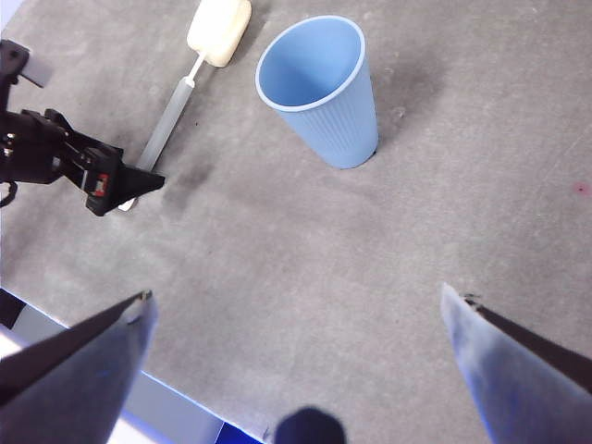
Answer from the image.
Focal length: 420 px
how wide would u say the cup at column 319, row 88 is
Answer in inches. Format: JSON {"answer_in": 3.2}
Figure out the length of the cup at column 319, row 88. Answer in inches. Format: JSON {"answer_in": 4.5}
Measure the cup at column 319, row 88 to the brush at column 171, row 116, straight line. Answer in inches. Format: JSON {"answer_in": 7.9}
